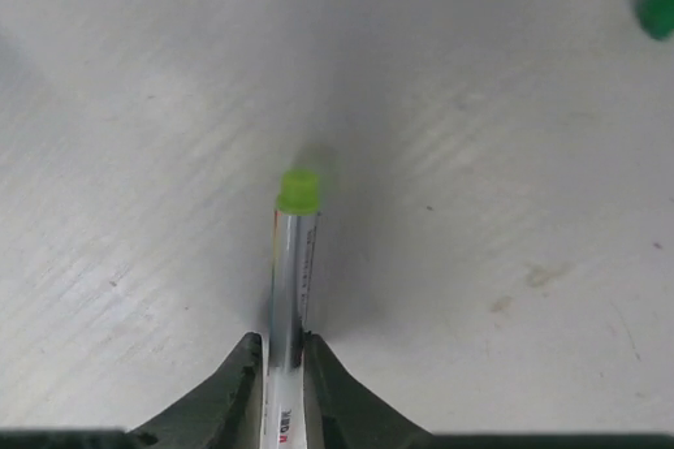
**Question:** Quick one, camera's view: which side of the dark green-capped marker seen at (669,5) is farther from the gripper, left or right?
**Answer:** right

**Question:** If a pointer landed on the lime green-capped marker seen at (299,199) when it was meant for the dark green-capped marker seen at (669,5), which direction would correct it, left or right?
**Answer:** right

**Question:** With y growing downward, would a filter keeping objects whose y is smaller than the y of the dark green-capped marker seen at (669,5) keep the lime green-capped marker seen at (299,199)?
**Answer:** no

